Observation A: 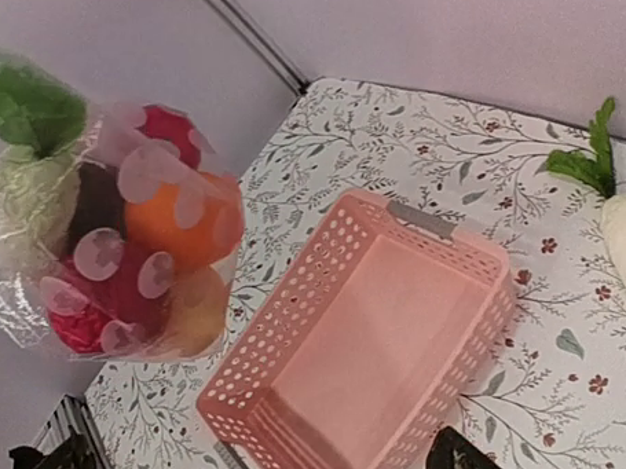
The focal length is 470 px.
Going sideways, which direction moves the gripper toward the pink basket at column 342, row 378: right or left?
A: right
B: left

A

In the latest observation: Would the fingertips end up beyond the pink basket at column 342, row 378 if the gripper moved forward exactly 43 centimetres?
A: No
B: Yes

B

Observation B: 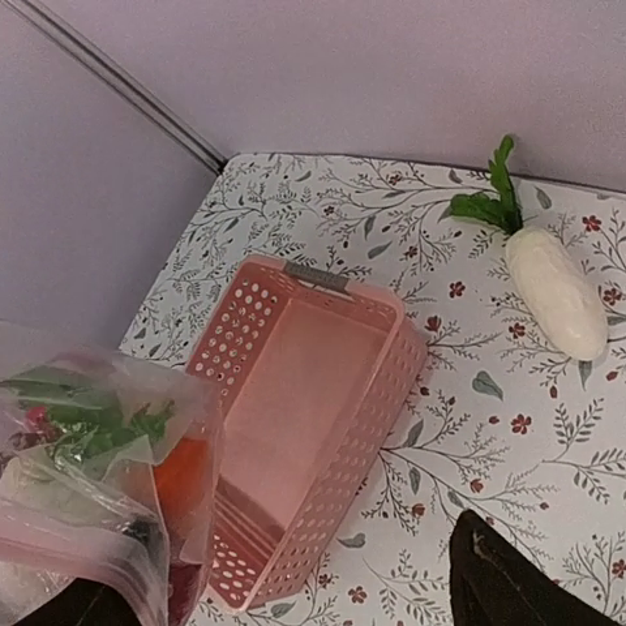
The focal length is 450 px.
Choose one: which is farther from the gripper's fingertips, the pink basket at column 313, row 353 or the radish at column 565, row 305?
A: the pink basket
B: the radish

A

